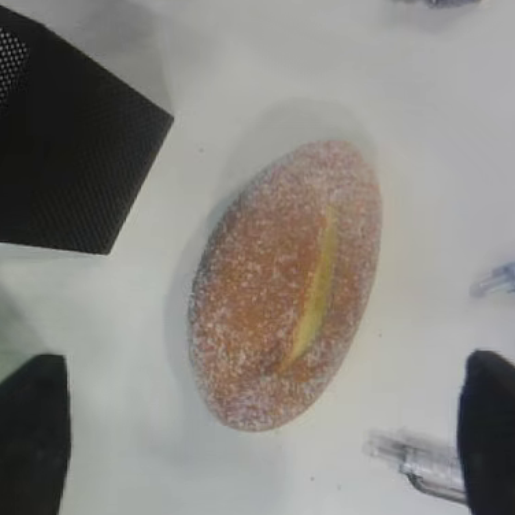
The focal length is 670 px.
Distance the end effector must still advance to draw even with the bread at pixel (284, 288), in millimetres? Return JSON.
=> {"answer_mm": 101}
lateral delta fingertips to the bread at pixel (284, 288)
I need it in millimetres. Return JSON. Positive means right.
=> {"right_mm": 8}
